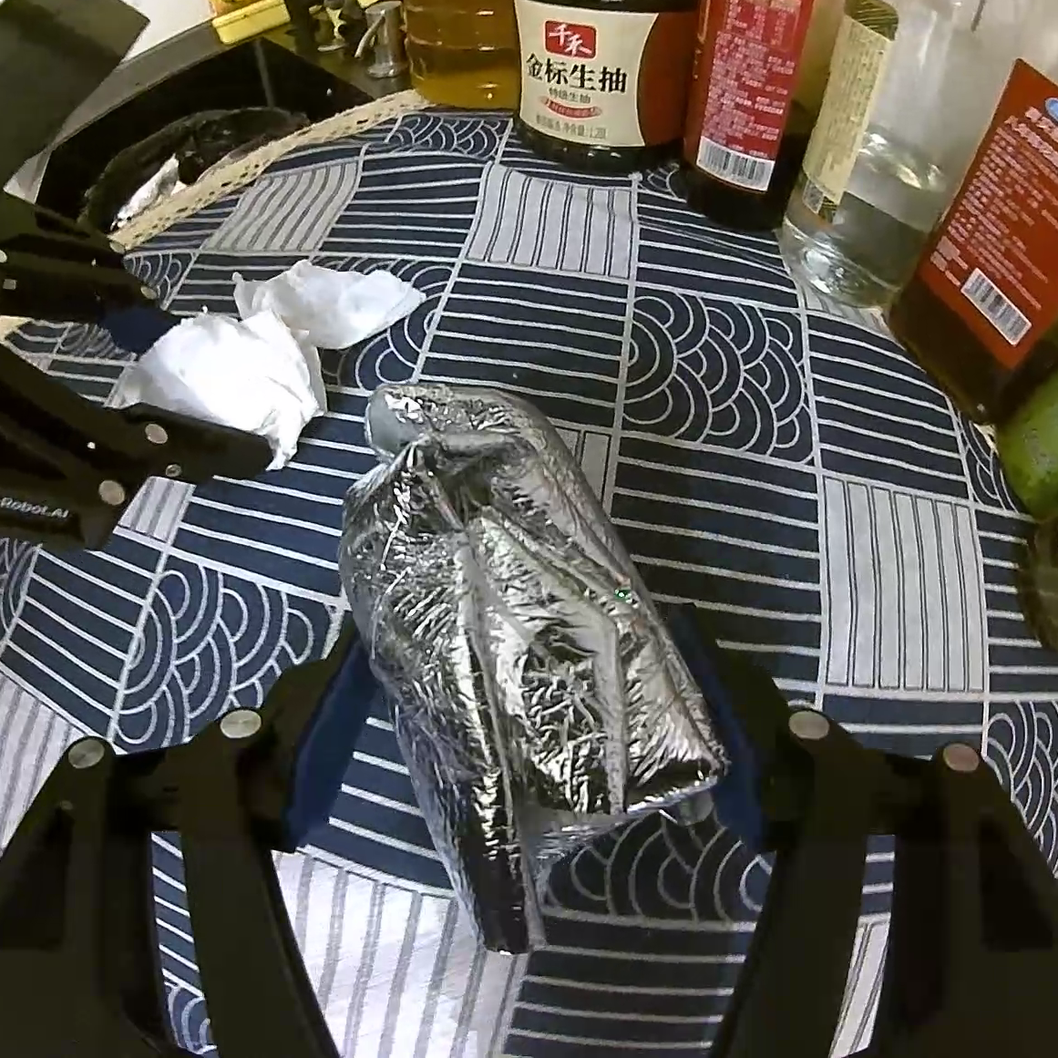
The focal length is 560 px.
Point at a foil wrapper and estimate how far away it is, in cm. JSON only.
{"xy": [519, 603], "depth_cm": 8.4}
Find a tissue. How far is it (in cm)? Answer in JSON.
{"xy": [237, 375], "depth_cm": 15.5}
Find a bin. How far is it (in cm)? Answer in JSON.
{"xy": [191, 148], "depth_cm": 48.0}
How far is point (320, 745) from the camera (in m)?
0.077
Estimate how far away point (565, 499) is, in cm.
10.0
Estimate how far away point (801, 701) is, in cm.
14.0
